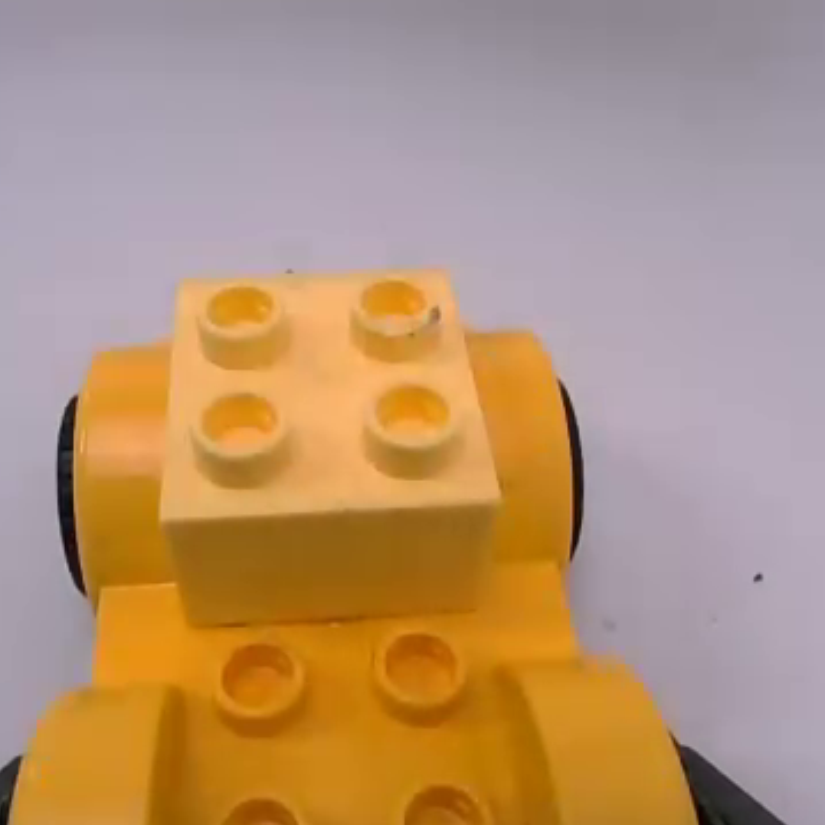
How wide is the pale yellow two-by-two brick, for grasping purposes (centimeters)? Round it. Leave out the unit.
Answer: 3
i need the depth for the pale yellow two-by-two brick
(in centimeters) Round it. Leave out the unit.
Answer: 8
